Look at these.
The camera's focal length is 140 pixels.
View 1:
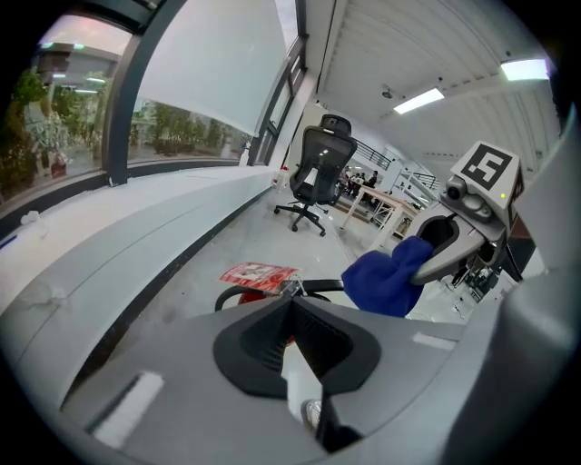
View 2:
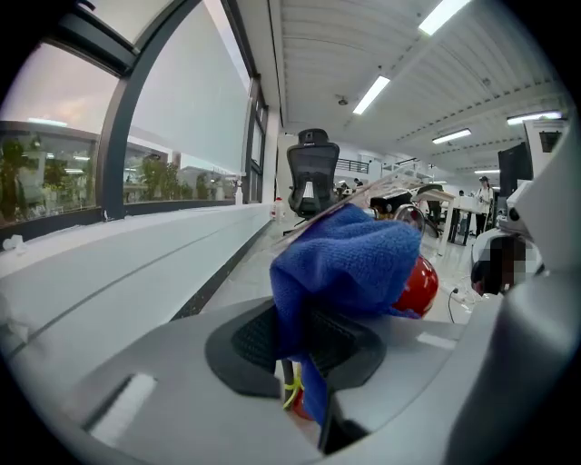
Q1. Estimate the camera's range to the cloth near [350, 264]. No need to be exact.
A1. ~7cm

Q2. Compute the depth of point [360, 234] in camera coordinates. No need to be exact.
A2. ~8cm

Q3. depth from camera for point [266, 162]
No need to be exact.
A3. ~269cm

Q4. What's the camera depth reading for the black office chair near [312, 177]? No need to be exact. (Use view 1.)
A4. ~124cm

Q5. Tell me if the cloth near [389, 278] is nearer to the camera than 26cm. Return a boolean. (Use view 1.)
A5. true

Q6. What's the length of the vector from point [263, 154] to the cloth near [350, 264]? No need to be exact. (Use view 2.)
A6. ~308cm

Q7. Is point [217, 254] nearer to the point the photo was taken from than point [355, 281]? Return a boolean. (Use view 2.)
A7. false

